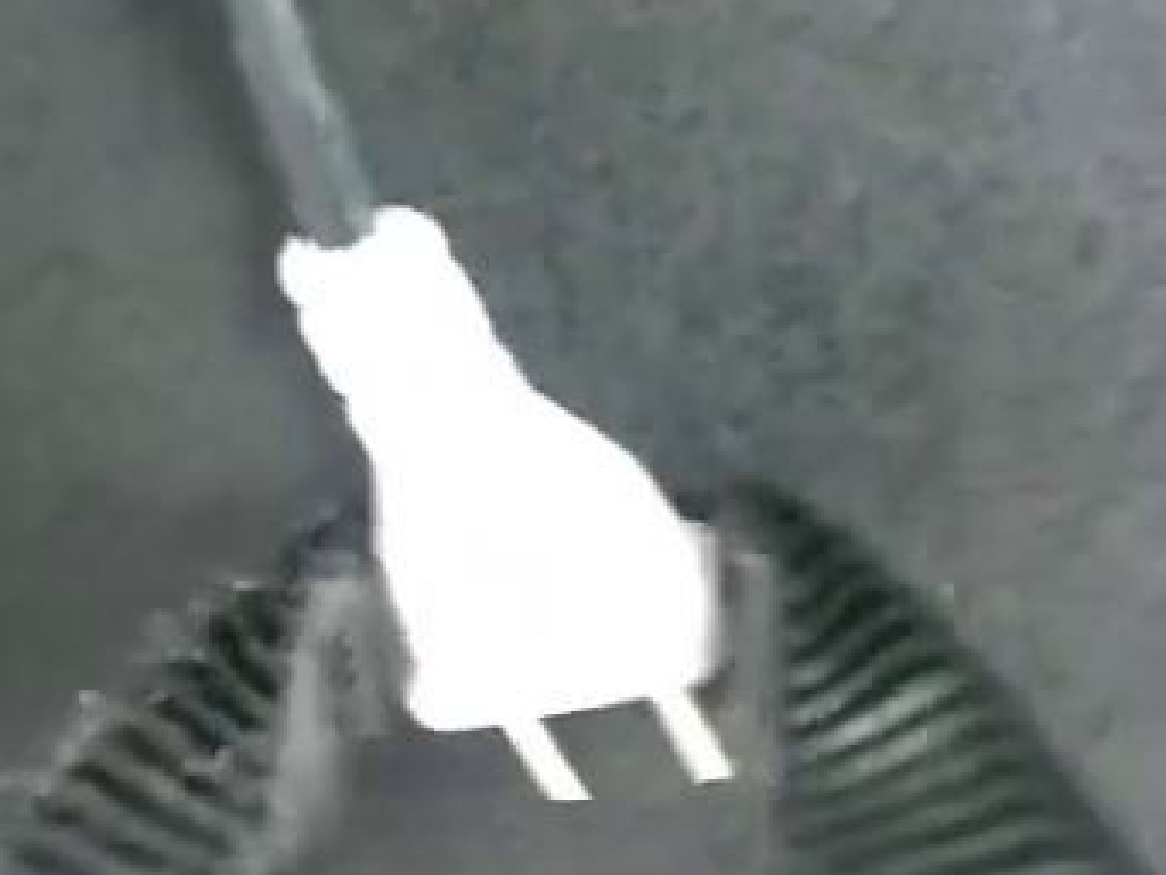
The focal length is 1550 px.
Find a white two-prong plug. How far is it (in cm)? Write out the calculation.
Position in the image: (480, 466)
Edge pixels: (372, 548), (641, 467)
Apparent span = sqrt((641 - 372)**2 + (548 - 467)**2) = 281 px
Real span ~ 2.1 cm
Depth = focal length * real span / apparent span = 1550 * 2.1 / 281 = 11.6 cm
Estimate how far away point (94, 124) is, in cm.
10.6
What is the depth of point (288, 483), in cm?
11.8
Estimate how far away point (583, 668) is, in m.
0.116
